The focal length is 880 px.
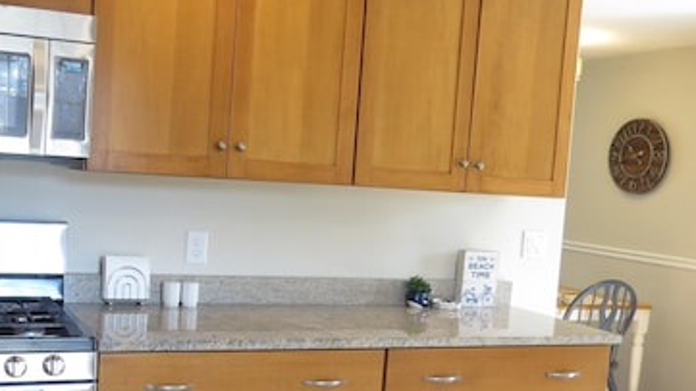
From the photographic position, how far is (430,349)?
8.99 ft

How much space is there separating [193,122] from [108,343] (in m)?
0.76

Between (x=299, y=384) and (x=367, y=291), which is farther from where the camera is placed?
(x=367, y=291)

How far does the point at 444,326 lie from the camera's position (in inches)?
117

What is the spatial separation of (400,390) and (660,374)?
3401 millimetres

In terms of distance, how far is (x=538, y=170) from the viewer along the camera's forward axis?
3.27 metres

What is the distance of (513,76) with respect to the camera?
319 centimetres

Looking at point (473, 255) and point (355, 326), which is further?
point (473, 255)

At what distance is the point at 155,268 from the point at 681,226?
3.72 meters

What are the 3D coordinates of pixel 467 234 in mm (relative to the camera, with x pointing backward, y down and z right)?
(-3496, 153, 463)

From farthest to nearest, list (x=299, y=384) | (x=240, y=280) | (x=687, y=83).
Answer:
(x=687, y=83) → (x=240, y=280) → (x=299, y=384)

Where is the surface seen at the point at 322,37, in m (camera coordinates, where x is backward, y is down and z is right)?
(-2.87, -0.51, -0.08)

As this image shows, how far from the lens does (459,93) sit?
10.2ft

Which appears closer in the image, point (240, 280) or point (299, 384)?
point (299, 384)

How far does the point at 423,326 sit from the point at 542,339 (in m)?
0.38

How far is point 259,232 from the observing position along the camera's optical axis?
3113mm

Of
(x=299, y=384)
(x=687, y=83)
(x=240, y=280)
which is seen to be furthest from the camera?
(x=687, y=83)

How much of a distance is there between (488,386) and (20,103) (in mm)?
1685

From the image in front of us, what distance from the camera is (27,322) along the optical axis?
92.4 inches

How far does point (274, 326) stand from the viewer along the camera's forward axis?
2.69 meters

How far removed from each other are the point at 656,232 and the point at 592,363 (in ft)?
9.56

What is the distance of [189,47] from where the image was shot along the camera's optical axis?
268 centimetres

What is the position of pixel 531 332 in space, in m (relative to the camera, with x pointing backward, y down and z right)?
(-2.98, 0.46, 0.61)
